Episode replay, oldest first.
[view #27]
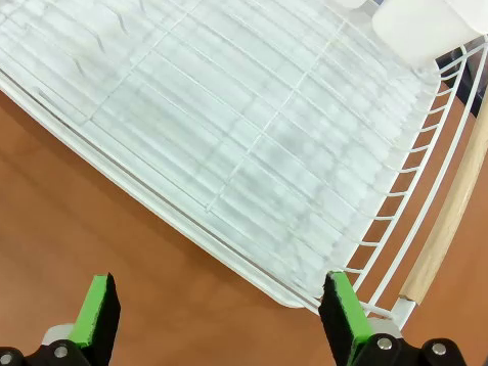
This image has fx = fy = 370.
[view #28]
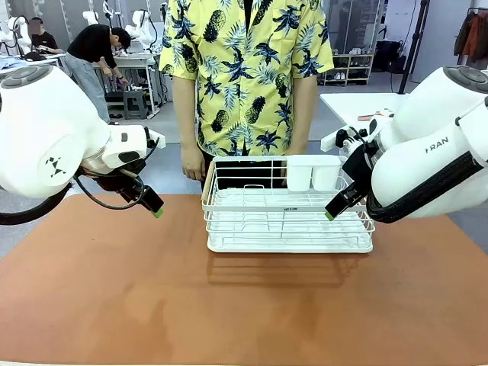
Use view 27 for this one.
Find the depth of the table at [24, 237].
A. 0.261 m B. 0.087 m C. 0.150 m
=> A
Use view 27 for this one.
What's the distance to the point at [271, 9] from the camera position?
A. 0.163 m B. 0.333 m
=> B
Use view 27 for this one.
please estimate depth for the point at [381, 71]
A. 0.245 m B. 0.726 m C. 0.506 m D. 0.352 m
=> D
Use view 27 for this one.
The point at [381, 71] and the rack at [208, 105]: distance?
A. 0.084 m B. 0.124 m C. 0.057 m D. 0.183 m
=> D
